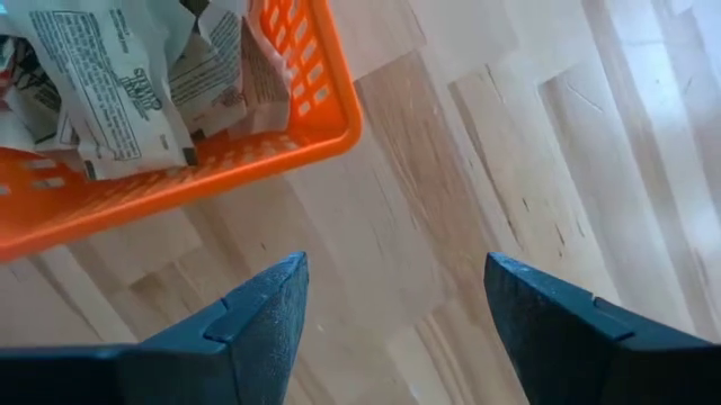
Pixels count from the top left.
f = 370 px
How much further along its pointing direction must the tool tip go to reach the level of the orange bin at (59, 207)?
Roughly 1.7 cm ahead of the tips.
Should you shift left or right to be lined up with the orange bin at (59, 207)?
Going by the photo, left.
